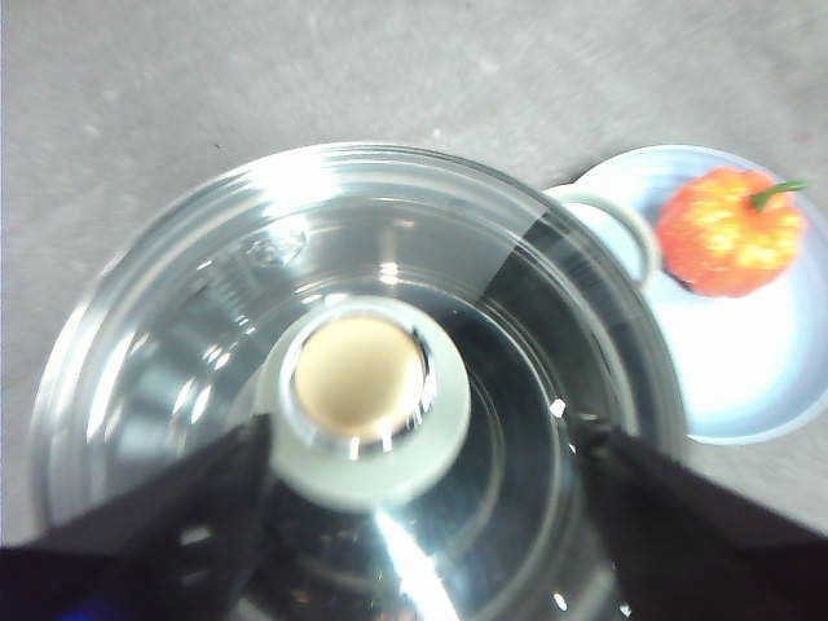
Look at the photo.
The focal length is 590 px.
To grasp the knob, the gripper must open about 4.0 cm.
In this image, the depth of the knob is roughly 17.8 cm.
